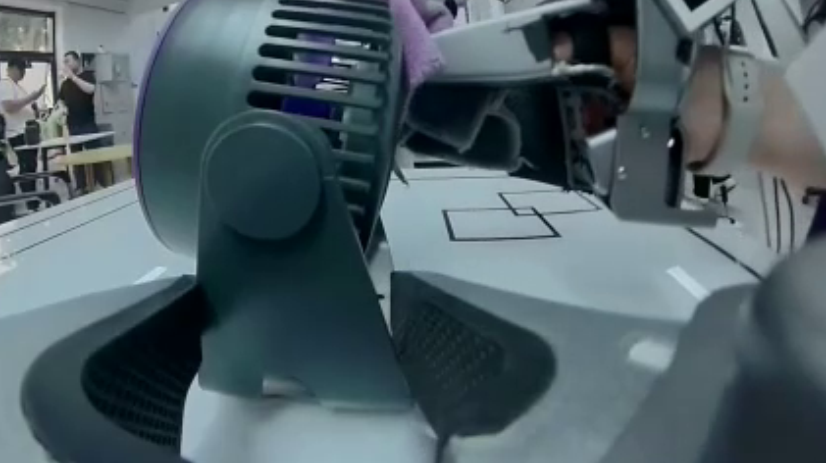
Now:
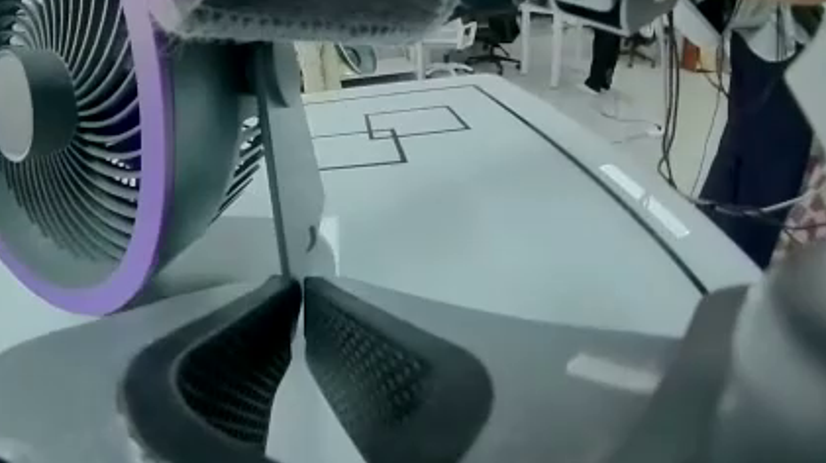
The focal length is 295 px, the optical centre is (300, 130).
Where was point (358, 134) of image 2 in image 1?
[500, 210]
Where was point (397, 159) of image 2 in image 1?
[549, 234]
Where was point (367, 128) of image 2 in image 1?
[507, 205]
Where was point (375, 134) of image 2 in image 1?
[518, 211]
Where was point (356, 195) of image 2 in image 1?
[526, 263]
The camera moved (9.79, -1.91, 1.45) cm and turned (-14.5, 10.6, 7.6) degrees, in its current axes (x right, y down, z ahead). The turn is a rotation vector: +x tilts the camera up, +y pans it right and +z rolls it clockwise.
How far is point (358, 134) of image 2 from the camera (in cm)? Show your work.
In image 1: (500, 210)
Lens distortion: too large to triangulate
Depth by eye: about 28.7 cm
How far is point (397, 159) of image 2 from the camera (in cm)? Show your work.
In image 1: (549, 234)
Lens distortion: too large to triangulate
Depth by eye: about 23.4 cm
